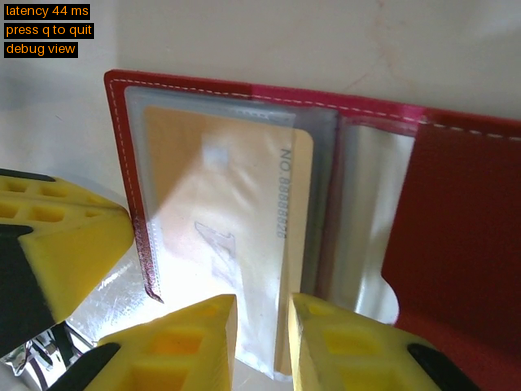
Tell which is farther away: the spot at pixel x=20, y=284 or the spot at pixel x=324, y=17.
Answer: The spot at pixel x=20, y=284.
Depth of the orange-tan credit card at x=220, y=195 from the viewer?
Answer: About 10.3 cm.
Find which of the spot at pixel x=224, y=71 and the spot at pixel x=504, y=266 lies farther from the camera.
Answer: The spot at pixel x=224, y=71.
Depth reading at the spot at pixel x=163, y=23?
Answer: About 9.5 cm.
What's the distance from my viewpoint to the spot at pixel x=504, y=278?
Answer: About 6.7 cm.
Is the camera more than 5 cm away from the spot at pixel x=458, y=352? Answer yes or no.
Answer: Yes.
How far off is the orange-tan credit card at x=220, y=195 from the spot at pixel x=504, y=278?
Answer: About 7.6 cm.
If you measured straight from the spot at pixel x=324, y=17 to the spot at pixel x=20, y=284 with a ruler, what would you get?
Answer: About 11.4 cm.
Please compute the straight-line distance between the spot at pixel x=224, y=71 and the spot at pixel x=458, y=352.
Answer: About 9.5 cm.
